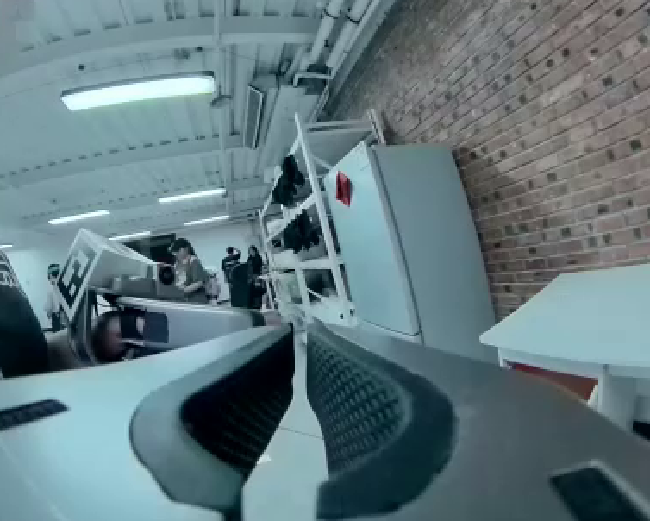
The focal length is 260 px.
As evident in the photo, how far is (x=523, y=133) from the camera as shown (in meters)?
0.97

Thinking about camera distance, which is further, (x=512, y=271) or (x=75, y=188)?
(x=75, y=188)

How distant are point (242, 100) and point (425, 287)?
2.67 m

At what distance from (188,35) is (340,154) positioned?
1.54 m

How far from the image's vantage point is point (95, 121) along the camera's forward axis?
1.87m

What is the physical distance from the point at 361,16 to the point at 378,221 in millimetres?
1460

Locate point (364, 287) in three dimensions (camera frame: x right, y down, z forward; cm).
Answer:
(21.7, 14.9, 145.9)

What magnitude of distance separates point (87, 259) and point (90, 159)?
12.373ft

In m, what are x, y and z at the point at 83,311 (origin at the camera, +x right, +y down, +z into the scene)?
(-0.179, 0.050, 0.155)

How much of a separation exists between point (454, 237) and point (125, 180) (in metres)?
4.43

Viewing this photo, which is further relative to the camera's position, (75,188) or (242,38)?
(75,188)

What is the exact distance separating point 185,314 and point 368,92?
2.28 m

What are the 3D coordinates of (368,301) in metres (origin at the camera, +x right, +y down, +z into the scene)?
(0.235, 0.224, 1.460)

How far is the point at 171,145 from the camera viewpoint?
280.2 centimetres

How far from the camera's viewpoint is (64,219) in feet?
10.22

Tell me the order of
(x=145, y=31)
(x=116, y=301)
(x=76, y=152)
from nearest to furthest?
(x=116, y=301), (x=145, y=31), (x=76, y=152)

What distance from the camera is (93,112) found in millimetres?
1747

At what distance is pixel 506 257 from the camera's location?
4.213 feet

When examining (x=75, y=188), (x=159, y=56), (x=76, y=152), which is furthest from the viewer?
(x=75, y=188)

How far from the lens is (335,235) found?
174.5cm

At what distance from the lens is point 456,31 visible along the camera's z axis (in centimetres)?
100.4

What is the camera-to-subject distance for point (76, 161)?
7.563ft
